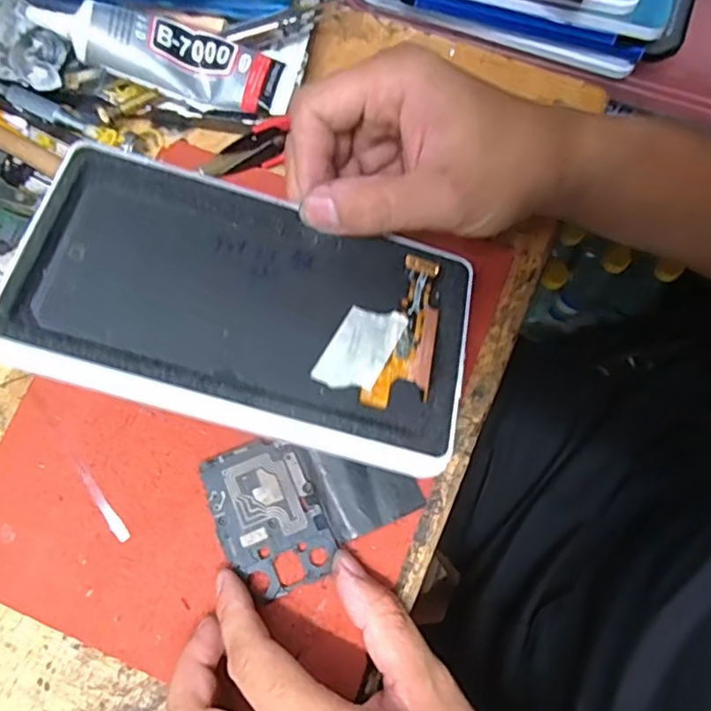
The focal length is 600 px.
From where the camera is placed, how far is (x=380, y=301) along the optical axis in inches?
10.24

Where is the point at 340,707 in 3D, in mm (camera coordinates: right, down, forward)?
(-6, 126, 209)

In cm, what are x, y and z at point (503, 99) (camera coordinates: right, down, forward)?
(6.1, -10.7, 26.3)

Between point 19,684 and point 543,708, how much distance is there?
296mm

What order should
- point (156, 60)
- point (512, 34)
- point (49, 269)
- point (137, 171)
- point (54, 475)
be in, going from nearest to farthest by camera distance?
1. point (49, 269)
2. point (137, 171)
3. point (54, 475)
4. point (156, 60)
5. point (512, 34)

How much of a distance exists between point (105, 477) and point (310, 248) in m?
0.146

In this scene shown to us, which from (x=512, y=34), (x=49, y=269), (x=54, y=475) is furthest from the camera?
(x=512, y=34)

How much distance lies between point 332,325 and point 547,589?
28.0 cm

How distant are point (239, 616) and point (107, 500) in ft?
0.294

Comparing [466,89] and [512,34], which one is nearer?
[466,89]

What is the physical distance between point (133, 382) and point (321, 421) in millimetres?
71

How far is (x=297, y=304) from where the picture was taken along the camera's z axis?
249 mm

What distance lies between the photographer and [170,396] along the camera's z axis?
217 millimetres

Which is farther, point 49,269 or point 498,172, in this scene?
point 498,172

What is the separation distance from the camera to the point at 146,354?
0.725ft

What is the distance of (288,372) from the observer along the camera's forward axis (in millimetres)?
235

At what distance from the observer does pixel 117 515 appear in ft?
0.892

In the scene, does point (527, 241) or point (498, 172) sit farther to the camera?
point (527, 241)

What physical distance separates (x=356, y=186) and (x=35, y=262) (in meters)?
0.129

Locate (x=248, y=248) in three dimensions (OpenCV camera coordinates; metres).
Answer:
(-0.045, -0.045, 0.253)

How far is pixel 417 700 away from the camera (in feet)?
0.743

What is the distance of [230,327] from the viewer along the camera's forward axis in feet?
0.779

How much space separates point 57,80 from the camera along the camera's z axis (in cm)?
32.8
